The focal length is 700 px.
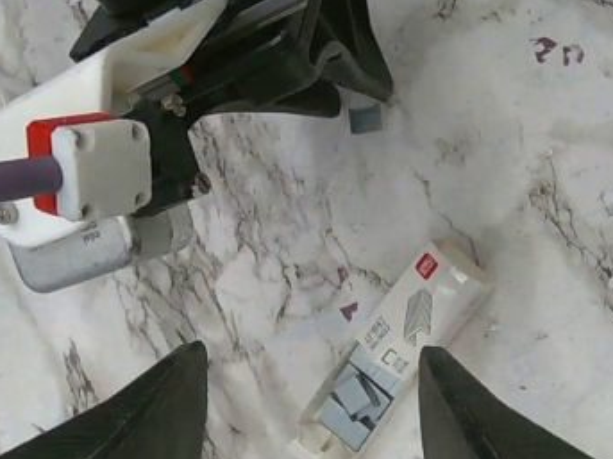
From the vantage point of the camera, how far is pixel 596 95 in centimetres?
26.7

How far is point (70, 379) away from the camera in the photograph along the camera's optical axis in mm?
392

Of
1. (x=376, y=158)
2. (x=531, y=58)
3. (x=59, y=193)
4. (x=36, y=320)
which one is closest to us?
(x=59, y=193)

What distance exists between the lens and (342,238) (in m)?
0.316

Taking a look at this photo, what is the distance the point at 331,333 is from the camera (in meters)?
0.316

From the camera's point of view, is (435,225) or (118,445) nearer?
(118,445)

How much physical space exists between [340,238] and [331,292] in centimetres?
2.5

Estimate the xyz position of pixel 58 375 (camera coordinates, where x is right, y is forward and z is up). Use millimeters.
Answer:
(-139, 396, -83)

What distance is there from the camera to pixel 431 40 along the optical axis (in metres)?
0.300

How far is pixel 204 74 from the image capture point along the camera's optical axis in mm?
197

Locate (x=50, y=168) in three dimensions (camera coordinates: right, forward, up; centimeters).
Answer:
(-4.6, 13.1, 1.1)

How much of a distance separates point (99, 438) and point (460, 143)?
22.8 cm

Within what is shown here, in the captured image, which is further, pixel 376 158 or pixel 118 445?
pixel 376 158

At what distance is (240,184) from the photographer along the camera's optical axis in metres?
0.343

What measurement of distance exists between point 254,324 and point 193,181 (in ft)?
0.588

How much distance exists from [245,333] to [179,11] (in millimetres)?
189

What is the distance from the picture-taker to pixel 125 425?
99 millimetres

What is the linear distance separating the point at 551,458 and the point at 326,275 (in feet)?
0.777

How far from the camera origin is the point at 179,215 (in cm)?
17.3

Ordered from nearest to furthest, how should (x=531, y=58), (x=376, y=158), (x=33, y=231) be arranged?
(x=33, y=231), (x=531, y=58), (x=376, y=158)

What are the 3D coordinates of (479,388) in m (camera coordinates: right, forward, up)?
(0.029, 0.114, -0.027)

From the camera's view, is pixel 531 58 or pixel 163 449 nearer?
pixel 163 449
